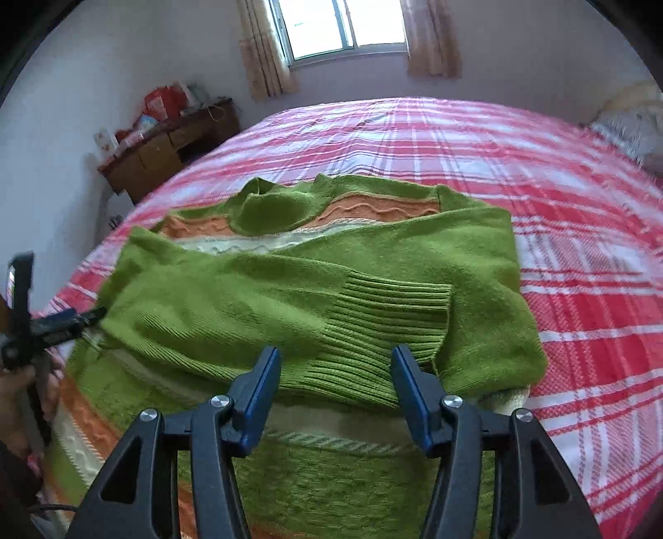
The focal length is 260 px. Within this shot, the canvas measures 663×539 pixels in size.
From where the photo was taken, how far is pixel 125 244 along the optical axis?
25.6 centimetres

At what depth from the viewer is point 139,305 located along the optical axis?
0.184 metres

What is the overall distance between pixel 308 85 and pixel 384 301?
2144mm

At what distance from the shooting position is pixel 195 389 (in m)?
0.130

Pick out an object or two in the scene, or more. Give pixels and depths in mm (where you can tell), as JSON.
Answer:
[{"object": "ribbed cuff", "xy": [385, 328], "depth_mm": 126}, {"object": "red plaid bed", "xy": [580, 291]}, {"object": "green sweater", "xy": [290, 299], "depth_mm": 154}]

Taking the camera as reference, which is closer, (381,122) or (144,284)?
(144,284)

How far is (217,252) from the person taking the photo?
0.763 feet

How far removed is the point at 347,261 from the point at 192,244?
19.2cm

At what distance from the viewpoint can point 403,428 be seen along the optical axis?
0.100 m

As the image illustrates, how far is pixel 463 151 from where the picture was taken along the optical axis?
1.034ft

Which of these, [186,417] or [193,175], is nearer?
[186,417]

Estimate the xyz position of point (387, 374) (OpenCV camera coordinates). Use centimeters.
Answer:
(2.6, 4.2, 11.4)

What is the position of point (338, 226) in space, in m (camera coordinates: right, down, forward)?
(0.004, -0.049, 0.207)

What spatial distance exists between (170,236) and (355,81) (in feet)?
6.339

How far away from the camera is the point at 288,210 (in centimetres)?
24.2

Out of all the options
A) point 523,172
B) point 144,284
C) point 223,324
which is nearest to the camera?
point 223,324

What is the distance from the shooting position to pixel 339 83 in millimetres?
1502

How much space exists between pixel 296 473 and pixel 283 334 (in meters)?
0.073
